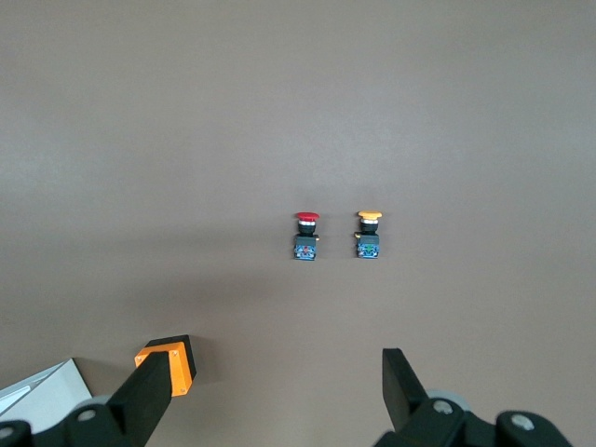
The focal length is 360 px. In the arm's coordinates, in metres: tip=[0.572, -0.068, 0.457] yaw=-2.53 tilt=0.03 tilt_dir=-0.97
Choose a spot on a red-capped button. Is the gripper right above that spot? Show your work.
Red-capped button: at (304, 216)
Going straight down, the gripper lands at: (291, 236)
Offset right in the picture ~ 0.023 m
Offset up in the picture ~ 0.035 m
Picture right, in the arm's axes = (cos(yaw), sin(yaw)) = (cos(-2.53), sin(-2.53)) = (-0.819, -0.574)
Picture up, in the arm's axes = (-sin(yaw), cos(yaw)) = (0.574, -0.819)
Move = offset right * picture right + offset up * picture up = 0.023 * (-0.819, -0.574) + 0.035 * (0.574, -0.819) = (0.001, -0.042) m
New position = tip + move = (0.572, -0.068) + (0.001, -0.042) = (0.573, -0.110) m
Length of the move = sqrt(0.001**2 + (-0.042)**2) = 0.042 m
Lined up (within 0.02 m)? 0.042 >= 0.02, so no
